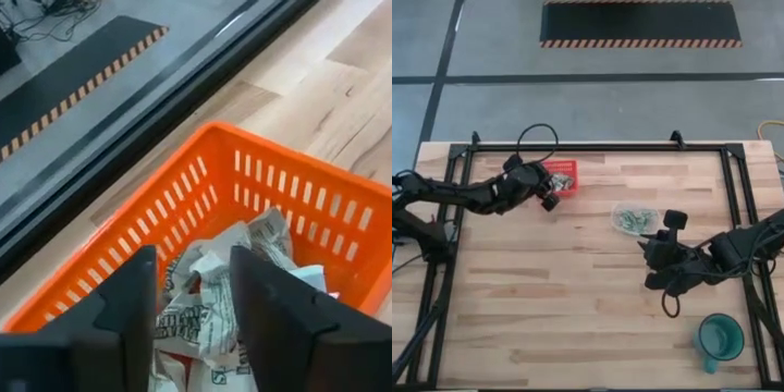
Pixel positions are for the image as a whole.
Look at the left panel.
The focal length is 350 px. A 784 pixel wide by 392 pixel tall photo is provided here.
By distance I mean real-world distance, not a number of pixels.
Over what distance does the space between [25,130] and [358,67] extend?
1.769 meters

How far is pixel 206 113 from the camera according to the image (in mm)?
286

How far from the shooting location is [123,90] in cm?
176.6

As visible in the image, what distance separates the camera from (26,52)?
87.79 inches

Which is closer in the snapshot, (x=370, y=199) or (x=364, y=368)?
(x=364, y=368)

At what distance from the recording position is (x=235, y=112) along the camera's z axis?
28.1 cm

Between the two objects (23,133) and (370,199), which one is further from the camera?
(23,133)

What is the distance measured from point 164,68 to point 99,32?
0.684 metres

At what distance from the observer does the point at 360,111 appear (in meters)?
0.257

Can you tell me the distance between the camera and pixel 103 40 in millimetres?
2092

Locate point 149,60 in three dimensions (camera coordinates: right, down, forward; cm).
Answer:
(-25.1, -72.6, 187.8)

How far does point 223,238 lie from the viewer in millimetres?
189

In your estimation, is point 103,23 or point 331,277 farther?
point 103,23

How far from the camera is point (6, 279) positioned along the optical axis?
0.731 feet

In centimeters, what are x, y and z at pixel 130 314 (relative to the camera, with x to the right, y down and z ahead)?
(-1.2, 2.2, 6.4)

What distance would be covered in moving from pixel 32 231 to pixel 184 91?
155 millimetres

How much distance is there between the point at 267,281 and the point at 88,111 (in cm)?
179.3
